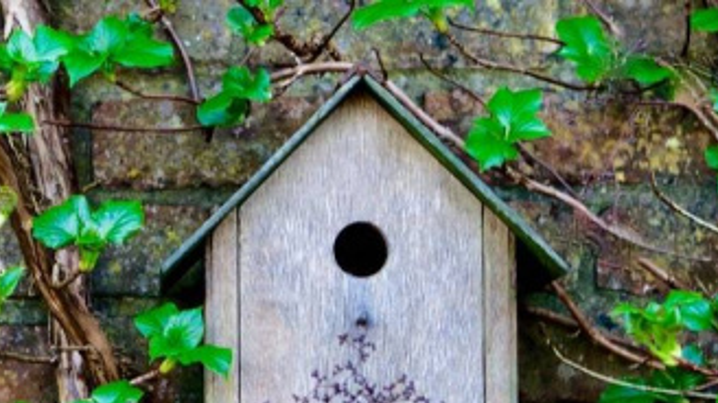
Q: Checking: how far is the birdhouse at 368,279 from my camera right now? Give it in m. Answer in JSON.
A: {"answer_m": 1.45}
